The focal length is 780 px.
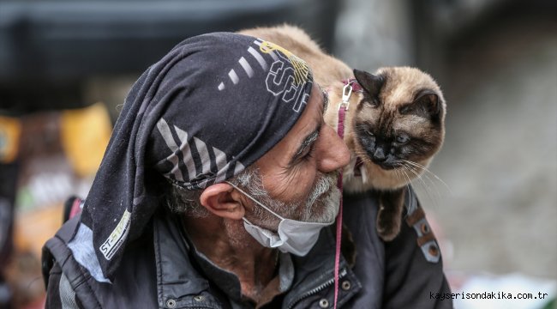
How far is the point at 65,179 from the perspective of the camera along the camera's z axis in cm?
389

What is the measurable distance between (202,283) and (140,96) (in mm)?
544

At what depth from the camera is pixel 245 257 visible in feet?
7.47

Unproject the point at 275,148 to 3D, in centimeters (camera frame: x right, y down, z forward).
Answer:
(-1, -1, 207)

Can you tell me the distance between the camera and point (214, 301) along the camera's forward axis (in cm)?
213

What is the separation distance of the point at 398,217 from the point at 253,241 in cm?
43

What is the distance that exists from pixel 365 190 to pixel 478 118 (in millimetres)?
4115

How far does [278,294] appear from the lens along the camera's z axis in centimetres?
224

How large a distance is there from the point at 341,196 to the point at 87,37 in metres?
2.97

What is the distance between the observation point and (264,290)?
89.3 inches

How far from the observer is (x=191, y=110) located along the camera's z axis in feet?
6.38

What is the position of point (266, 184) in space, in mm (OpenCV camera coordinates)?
(-33, 79, 2096)

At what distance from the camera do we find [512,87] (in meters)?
6.62

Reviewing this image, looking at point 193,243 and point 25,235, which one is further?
point 25,235

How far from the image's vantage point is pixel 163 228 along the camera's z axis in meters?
2.18

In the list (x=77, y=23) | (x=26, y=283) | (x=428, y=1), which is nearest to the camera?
(x=26, y=283)

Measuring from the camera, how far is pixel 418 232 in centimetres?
227

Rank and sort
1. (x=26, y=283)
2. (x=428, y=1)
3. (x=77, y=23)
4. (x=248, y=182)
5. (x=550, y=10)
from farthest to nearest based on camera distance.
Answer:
(x=550, y=10)
(x=428, y=1)
(x=77, y=23)
(x=26, y=283)
(x=248, y=182)

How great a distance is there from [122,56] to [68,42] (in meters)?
0.32

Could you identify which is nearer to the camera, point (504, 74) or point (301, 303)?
point (301, 303)

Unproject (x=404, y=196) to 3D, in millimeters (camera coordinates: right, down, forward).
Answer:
(388, 128, 2408)

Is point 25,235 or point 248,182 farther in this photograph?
point 25,235

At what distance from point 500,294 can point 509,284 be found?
152 millimetres
